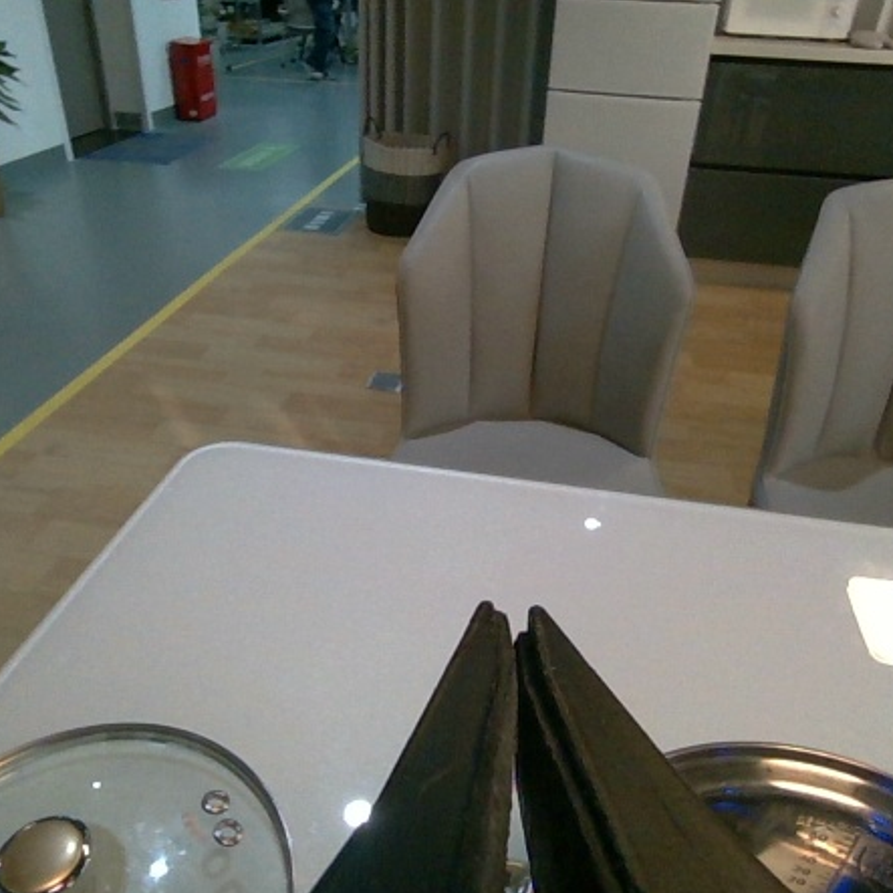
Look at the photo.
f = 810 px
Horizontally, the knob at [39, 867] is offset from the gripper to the left.
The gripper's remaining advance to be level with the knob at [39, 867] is 0.157 metres.
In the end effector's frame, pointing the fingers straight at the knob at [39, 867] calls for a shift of 0.200 metres left and 0.292 metres down.
